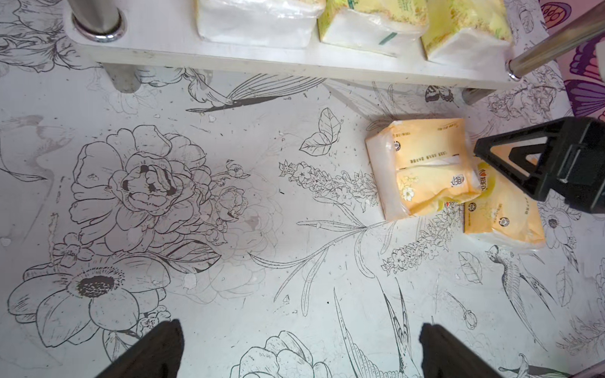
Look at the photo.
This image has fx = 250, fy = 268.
Looking at this photo, what's the depth of the spot at (383, 216), in metres? Use a full sentence. Answer: Along the camera's viewing axis, the spot at (383, 216) is 0.297 m out.
Assess if the spot at (554, 366) is at a larger distance from the camera than the spot at (227, 161). (yes/no) Answer: yes
Tell which is farther away: the spot at (506, 223) or the spot at (13, 62). Use a full sentence. Answer: Given the spot at (506, 223) and the spot at (13, 62), the farther one from the lens is the spot at (506, 223).
Along the viewing direction, how far away is the spot at (553, 134), in metres? Use a full sentence. Answer: The camera is separated from the spot at (553, 134) by 0.202 m.
In this image, is the spot at (10, 167) over 0.3 m away from the camera? (yes/no) Answer: no
If you stretched a string from the spot at (10, 167) straight to the spot at (227, 161), how long would it be, in metres? Use a full sentence. Answer: The actual distance between the spot at (10, 167) and the spot at (227, 161) is close to 0.158 m.
Distance from the spot at (383, 216) to the spot at (13, 62), in metres? Use a full sentence. Answer: The segment joining the spot at (13, 62) and the spot at (383, 216) has a length of 0.363 m.
If you stretched a string from the spot at (553, 134) straight to the spot at (506, 223), how long would it be, in metres? Use a full sentence. Answer: Measured point to point, the spot at (553, 134) and the spot at (506, 223) are 0.140 m apart.
